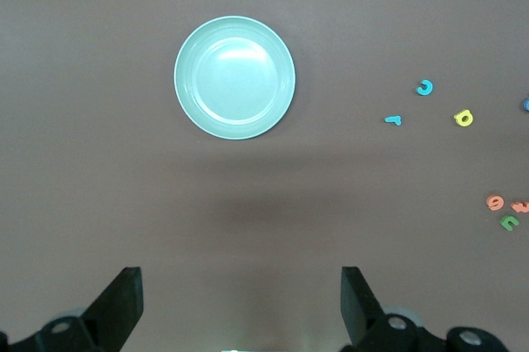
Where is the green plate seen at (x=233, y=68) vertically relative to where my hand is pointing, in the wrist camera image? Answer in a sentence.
The gripper-frame vertical offset from the gripper line to the green plate seen at (x=233, y=68) comes out to 16 cm up.
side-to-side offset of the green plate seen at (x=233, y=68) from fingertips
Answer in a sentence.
Relative to the jaws, the side-to-side position of the green plate seen at (x=233, y=68) is 4 cm left.
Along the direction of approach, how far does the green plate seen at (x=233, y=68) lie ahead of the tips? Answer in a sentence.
The axial distance from the jaws to the green plate seen at (x=233, y=68) is 41 cm.
